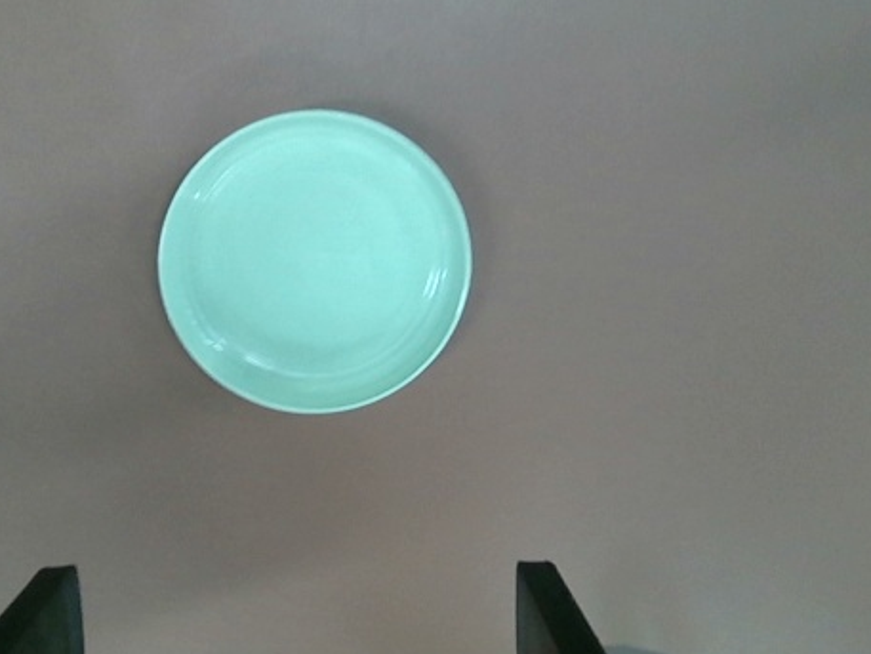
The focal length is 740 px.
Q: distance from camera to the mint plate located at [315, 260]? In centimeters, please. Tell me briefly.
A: Looking through the camera, the mint plate located at [315, 260] is about 48.9 centimeters away.
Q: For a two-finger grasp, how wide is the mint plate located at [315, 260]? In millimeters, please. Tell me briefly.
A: The mint plate located at [315, 260] has a width of 198 millimeters.
